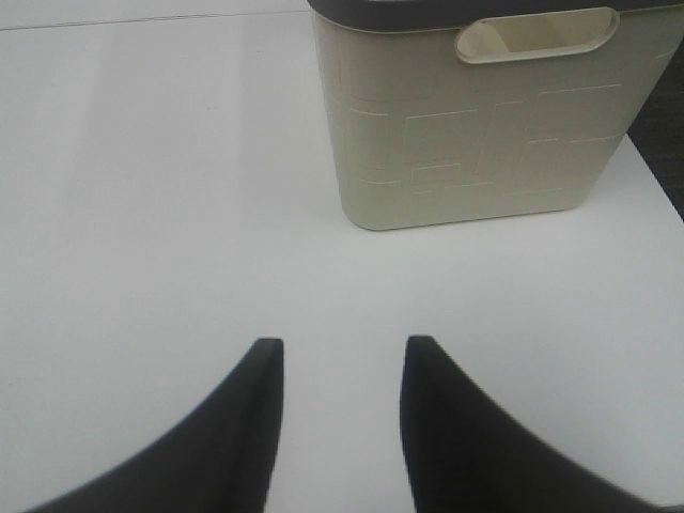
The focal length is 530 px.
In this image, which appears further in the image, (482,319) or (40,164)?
(40,164)

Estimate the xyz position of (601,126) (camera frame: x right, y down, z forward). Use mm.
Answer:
(174, -75, 362)

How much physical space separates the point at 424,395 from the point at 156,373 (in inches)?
12.48

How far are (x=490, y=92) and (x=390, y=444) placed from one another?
22.7cm

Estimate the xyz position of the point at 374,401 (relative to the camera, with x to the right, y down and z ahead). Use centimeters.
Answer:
(2.2, 10.9, 35.8)

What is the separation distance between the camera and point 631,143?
0.51m

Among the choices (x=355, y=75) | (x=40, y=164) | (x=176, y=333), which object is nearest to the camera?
(x=355, y=75)

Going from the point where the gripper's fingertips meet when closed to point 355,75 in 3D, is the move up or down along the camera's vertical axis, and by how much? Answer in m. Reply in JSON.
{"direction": "up", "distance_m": 0.127}

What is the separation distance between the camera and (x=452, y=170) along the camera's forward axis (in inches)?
15.20

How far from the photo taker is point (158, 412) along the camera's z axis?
356mm

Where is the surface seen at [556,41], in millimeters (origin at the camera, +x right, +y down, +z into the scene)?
(146, -134, 368)

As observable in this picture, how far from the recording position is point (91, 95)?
1.847 feet

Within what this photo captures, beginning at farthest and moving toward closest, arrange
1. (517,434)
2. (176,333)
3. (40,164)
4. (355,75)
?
(40,164), (176,333), (355,75), (517,434)

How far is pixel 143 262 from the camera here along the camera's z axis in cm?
42.9

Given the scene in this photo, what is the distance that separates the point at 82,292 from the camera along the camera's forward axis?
16.24 inches

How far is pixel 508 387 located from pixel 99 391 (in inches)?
10.80

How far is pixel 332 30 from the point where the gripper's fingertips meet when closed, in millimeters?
229

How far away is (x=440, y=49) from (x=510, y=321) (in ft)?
0.66

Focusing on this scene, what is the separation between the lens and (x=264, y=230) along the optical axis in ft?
1.48

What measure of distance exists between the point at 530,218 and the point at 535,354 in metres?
0.13

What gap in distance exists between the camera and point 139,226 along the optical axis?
1.485 ft

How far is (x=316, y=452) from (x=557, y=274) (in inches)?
8.91

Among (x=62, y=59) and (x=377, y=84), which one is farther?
(x=62, y=59)

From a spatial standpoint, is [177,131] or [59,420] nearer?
[59,420]

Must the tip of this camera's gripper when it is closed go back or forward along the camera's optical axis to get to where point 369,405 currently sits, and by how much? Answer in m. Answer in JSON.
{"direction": "forward", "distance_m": 0.236}

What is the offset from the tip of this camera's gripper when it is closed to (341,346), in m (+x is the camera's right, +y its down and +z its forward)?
(-0.001, 0.047, 0.262)

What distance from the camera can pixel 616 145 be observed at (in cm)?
38.3
